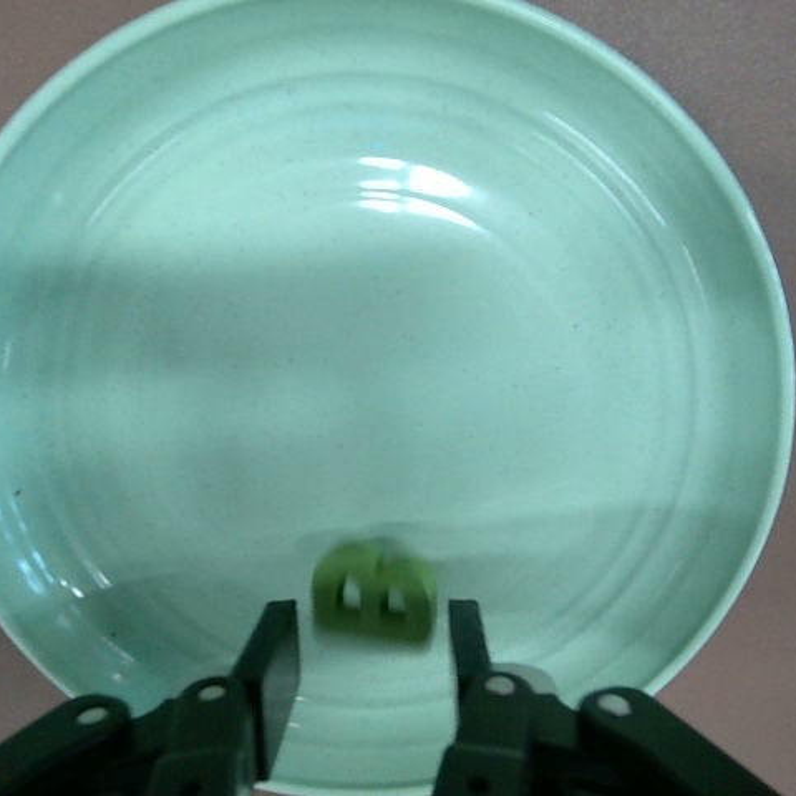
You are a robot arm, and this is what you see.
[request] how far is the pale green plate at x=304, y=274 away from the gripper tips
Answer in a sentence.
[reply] From the end effector fingertips to the pale green plate it is 92 mm.
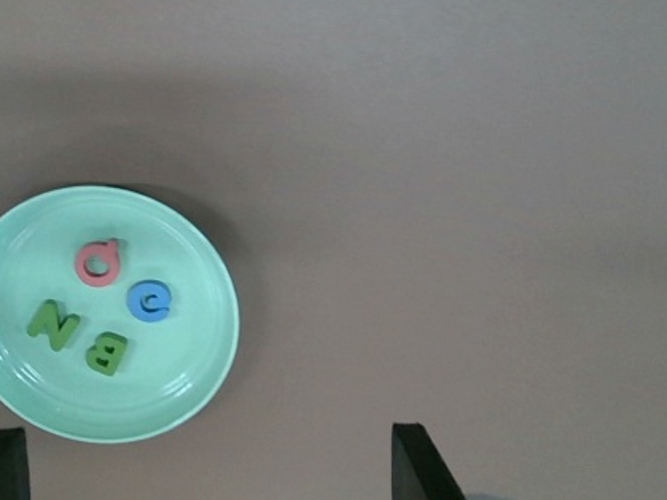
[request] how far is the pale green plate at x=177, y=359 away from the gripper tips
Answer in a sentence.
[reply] From the end effector fingertips to the pale green plate it is 309 mm.
